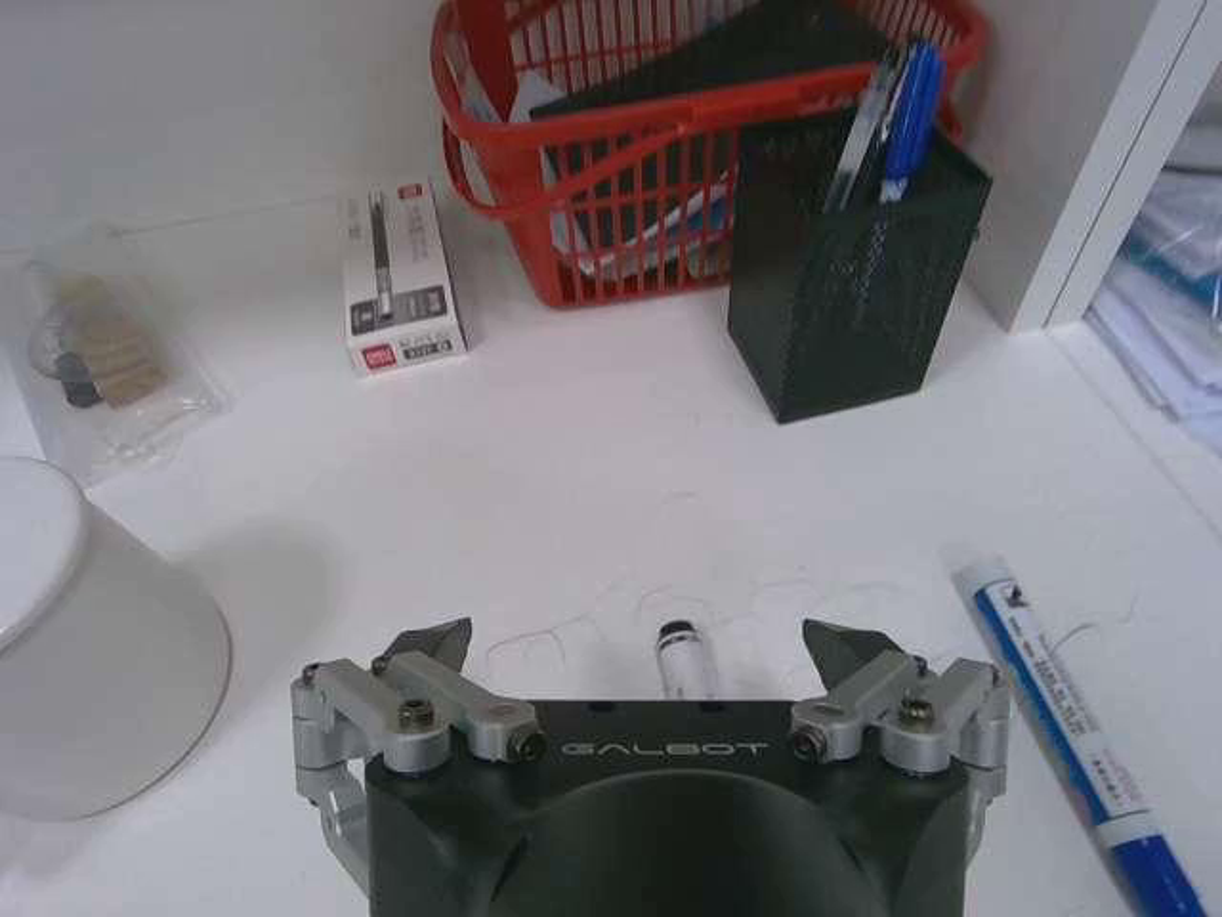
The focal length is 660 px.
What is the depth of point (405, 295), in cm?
34.3
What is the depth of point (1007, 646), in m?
0.226
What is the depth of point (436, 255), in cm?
35.8
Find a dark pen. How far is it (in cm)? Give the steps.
Pixel: (680, 661)
Opposite edges: (660, 667), (712, 655)
Size in pixels = sqrt((712 - 660)^2 + (667 - 655)^2) = 53 px
Actual size: about 2.0 cm
Depth = focal length * actual size / size in pixels = 660 * 2.0 / 53 = 24.9 cm
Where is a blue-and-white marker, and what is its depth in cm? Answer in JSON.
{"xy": [1070, 734], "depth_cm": 20.4}
